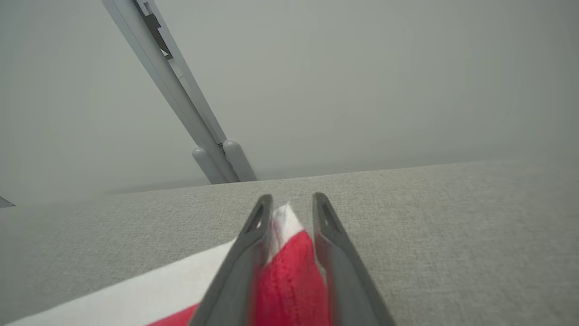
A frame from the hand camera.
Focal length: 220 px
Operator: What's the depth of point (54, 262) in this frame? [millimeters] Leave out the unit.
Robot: 191
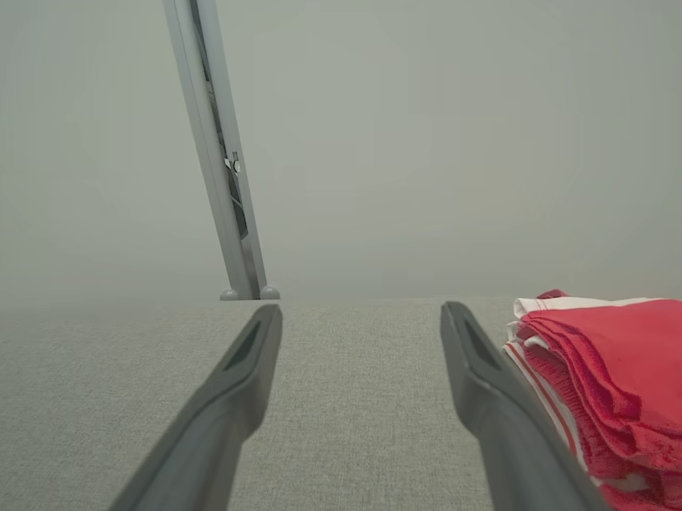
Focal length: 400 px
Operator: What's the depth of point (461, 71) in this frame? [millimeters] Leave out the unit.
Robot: 603
